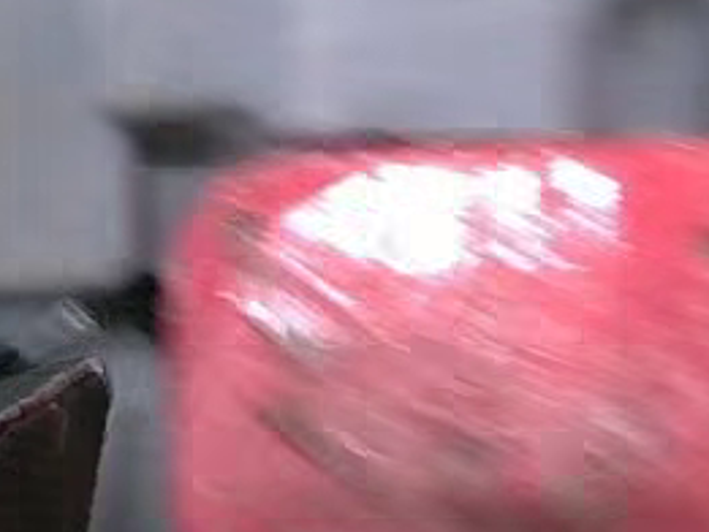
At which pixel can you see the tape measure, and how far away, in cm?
(476, 424), 9.1 cm

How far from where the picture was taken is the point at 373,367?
0.302 feet

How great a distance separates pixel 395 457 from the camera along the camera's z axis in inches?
3.58

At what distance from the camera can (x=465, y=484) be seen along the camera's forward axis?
9.0 cm

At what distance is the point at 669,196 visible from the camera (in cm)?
9.5

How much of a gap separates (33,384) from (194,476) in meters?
0.016

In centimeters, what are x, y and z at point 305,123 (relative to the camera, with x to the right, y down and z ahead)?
(-0.5, -1.5, 11.3)

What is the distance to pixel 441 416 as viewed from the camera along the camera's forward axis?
0.091 meters

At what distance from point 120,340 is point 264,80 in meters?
0.031

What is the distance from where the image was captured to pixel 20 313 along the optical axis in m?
0.113

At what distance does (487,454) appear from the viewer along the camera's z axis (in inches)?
3.57

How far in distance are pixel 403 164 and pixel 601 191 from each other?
1.8cm

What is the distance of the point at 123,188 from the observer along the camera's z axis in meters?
0.113

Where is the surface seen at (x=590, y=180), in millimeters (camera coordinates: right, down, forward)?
(21, -8, 95)
